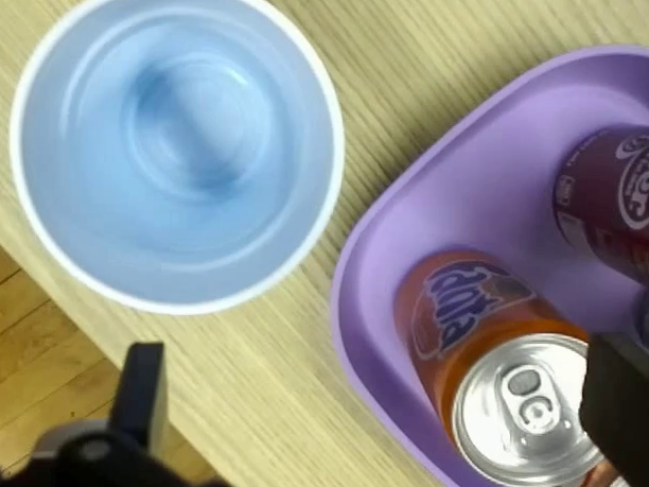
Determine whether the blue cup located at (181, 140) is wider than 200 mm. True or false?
False.
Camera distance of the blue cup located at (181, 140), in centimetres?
The camera is 32.8 cm from the blue cup located at (181, 140).
